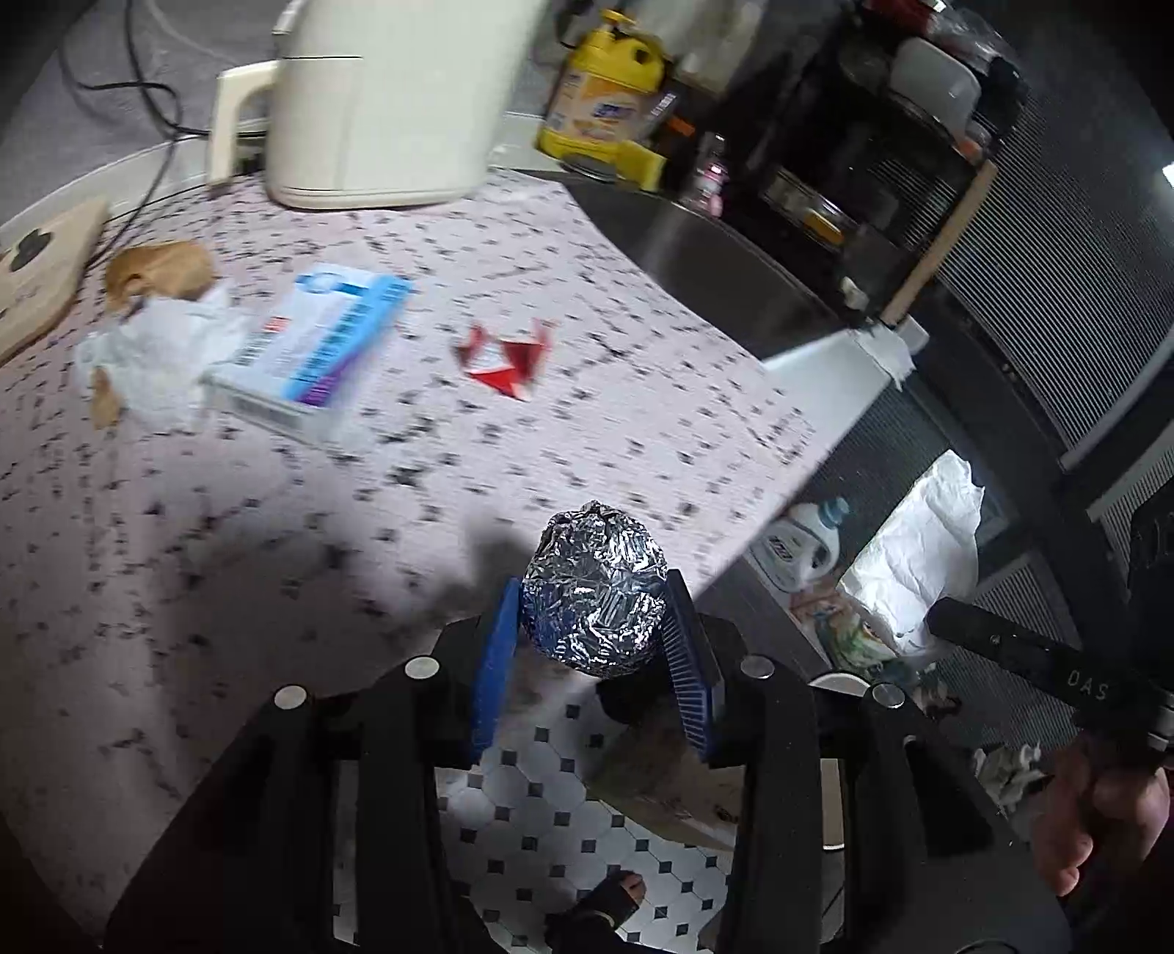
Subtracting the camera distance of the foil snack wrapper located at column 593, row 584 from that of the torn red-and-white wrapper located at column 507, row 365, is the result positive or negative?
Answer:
positive
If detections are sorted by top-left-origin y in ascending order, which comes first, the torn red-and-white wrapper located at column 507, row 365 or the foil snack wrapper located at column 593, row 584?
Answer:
the torn red-and-white wrapper
